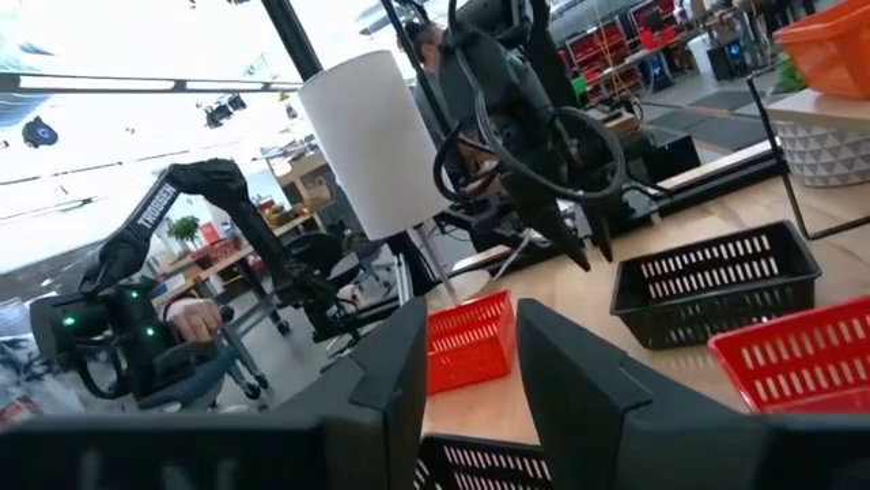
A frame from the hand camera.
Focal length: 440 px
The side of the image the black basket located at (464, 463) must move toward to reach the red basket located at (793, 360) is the right.
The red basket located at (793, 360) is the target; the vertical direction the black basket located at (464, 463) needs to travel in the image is up.
